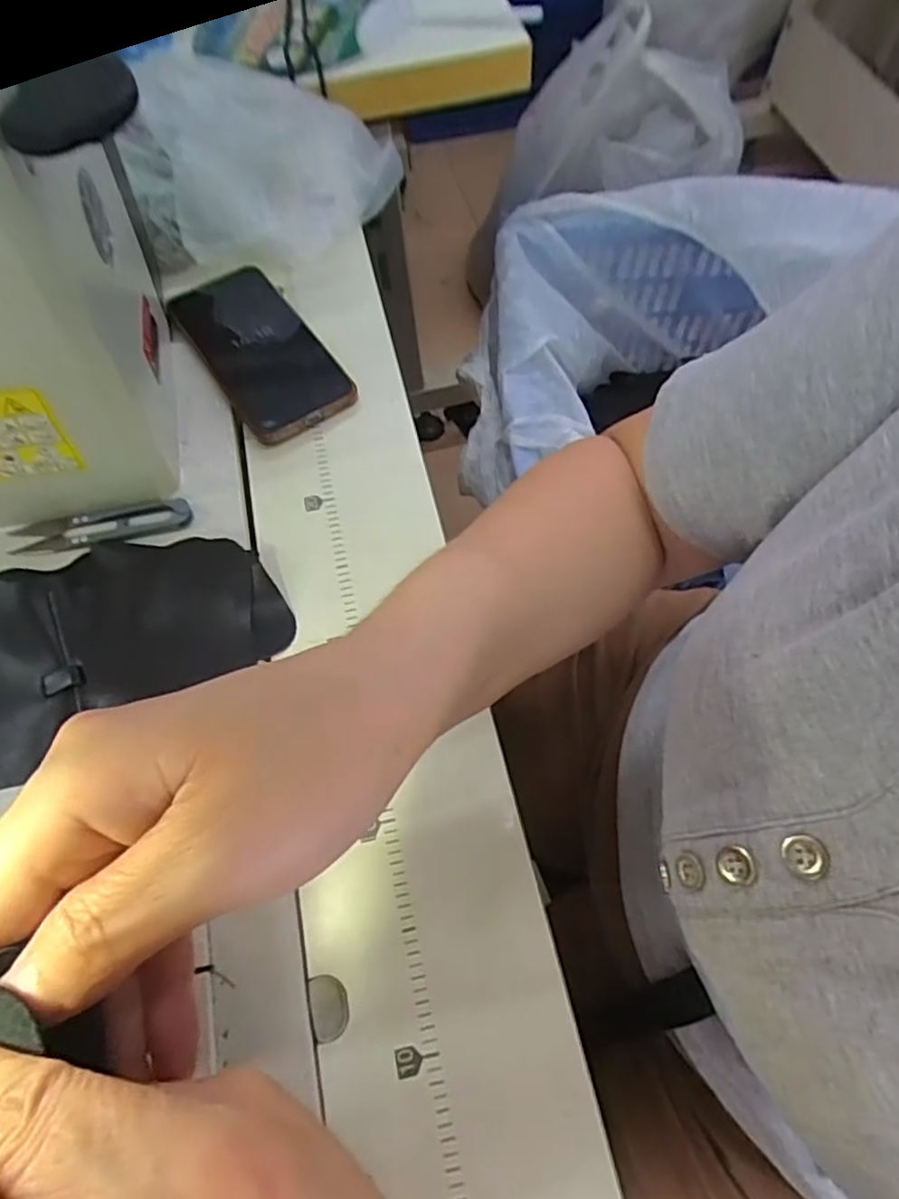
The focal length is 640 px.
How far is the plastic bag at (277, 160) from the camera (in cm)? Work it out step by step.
Opposite edges: (122, 159), (400, 159)
True size ≈ 21.0 cm
Size in pixels = 400 − 122 = 278 px
Distance from the camera = focal length × true size ÷ size in pixels = 640 × 21.0 ÷ 278 = 48.3 cm
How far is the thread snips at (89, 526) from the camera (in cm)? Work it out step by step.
Opposite edges: (10, 550), (193, 519)
True size ≈ 11.1 cm
Size in pixels = √((193 − 10)² + (550 − 519)²) = 186 px
Distance from the camera = focal length × true size ÷ size in pixels = 640 × 11.1 ÷ 186 = 38.2 cm
